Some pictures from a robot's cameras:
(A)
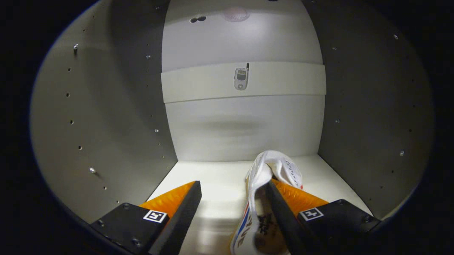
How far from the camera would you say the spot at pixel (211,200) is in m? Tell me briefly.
It's about 0.183 meters away.

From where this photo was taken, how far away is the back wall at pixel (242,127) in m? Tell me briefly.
Close to 0.275 meters.

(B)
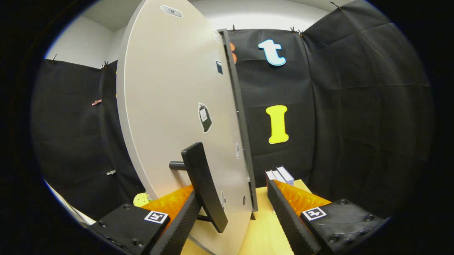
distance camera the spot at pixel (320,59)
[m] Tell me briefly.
About 0.741 meters from the camera.

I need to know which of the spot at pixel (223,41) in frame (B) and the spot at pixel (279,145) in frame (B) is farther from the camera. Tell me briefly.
That's the spot at pixel (279,145) in frame (B).

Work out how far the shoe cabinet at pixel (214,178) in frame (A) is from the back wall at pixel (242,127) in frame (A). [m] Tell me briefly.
Close to 0.125 meters.

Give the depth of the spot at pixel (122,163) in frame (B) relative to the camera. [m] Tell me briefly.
Estimated at 0.807 meters.

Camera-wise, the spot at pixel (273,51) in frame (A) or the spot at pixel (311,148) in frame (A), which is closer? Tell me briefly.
The spot at pixel (273,51) in frame (A), it seems.

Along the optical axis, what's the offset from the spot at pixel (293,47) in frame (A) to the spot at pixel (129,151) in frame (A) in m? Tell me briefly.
I'd say -0.038 meters.

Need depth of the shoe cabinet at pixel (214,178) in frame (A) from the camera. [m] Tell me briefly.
Somewhere near 0.241 meters.

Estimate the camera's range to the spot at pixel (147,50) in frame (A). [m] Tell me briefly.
Close to 0.193 meters.

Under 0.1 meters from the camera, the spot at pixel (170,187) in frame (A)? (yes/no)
no

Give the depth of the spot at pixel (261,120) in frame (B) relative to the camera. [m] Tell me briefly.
Looks like 0.958 meters.

